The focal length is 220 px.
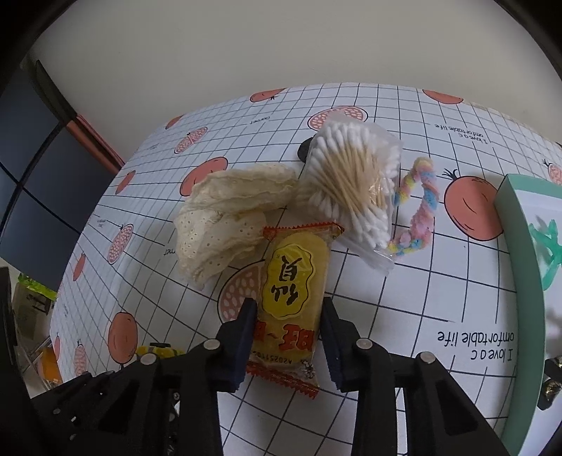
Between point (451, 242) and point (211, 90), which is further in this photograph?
point (211, 90)

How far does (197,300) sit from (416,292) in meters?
0.161

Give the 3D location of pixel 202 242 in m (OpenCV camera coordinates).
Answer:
(-0.055, -0.004, 0.137)

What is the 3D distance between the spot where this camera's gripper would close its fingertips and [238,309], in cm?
4.0

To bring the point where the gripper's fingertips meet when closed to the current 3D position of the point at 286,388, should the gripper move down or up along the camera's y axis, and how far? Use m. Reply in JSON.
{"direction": "down", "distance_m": 0.050}

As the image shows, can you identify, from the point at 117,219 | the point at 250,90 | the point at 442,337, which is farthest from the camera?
the point at 250,90

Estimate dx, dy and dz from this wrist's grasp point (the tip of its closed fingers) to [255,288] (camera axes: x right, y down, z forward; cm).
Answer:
(-2.2, -0.7, 2.2)

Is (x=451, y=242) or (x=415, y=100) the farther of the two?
(x=415, y=100)

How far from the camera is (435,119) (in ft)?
0.566

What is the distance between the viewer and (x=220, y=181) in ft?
0.476

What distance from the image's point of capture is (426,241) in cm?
10.5

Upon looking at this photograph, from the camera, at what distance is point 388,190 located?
110mm

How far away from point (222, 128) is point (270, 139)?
0.122 metres

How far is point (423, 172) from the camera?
0.310 feet

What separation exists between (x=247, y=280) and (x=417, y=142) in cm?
20.5

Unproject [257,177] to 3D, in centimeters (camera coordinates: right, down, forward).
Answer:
(-1.9, -4.8, 14.3)

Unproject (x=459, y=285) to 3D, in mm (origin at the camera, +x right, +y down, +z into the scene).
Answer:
(112, 24, 104)

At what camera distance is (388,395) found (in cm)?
4.9

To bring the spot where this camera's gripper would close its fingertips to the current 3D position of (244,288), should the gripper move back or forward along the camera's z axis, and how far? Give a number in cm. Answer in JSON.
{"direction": "forward", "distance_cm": 2.5}

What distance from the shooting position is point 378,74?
24.4 cm

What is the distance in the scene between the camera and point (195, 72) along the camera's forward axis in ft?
1.207

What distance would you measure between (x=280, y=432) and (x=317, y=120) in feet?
0.993

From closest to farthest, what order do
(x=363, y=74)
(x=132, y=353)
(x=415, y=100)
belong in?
(x=132, y=353), (x=415, y=100), (x=363, y=74)

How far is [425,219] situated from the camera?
3.87 inches

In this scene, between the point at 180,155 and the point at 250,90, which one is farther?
the point at 250,90

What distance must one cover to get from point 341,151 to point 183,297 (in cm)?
16.6

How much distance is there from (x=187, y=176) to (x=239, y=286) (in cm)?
19.1
